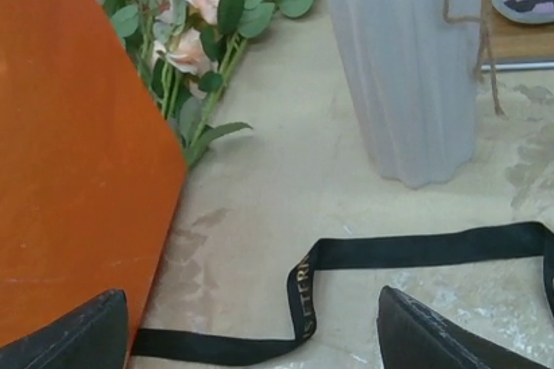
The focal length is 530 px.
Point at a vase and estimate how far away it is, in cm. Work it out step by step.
Pixel: (409, 59)
Edges: (343, 59), (479, 40)
Size in pixels = √((479 - 343)² + (59 - 40)²) = 137 px
Physical size ≈ 7.3 cm
Distance from the camera = focal length · physical size / size in pixels = 530 · 7.3 / 137 = 28.2 cm
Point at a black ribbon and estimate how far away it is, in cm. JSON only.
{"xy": [519, 240], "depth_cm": 36.1}
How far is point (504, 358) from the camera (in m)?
0.09
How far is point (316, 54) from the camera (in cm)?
48.6
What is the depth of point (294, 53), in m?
0.49
